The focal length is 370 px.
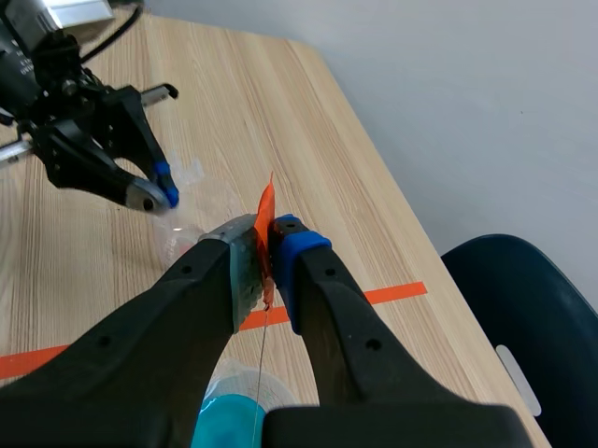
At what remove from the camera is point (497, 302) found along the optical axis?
1.928ft

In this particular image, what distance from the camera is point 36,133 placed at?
0.764 ft

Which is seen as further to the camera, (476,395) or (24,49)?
(476,395)

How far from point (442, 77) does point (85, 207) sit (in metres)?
0.792

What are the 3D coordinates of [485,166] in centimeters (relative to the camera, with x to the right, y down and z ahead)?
(48.6, -15.0, 97.9)

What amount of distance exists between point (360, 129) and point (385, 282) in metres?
0.350

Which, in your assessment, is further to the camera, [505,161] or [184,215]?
[505,161]

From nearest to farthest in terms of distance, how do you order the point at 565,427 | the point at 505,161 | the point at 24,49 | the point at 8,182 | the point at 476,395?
1. the point at 24,49
2. the point at 8,182
3. the point at 476,395
4. the point at 565,427
5. the point at 505,161

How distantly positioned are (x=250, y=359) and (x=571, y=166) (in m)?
0.940

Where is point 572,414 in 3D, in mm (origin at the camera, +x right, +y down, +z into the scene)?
(371, 268, 501)

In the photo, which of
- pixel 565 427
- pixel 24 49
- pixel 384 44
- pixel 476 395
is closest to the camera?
pixel 24 49

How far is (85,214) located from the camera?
0.430m

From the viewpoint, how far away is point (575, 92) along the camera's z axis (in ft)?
2.602

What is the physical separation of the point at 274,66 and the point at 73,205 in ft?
1.660

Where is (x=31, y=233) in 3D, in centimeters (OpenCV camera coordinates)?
(-29.9, 1.3, 39.4)

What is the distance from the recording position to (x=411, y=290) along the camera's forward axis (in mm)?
536

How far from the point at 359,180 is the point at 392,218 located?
0.296ft

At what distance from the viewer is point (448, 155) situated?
987mm

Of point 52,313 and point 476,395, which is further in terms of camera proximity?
point 476,395

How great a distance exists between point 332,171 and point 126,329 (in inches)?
23.03

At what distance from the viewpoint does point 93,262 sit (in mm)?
399

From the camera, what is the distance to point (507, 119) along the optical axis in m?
0.877

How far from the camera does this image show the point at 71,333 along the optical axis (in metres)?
0.351
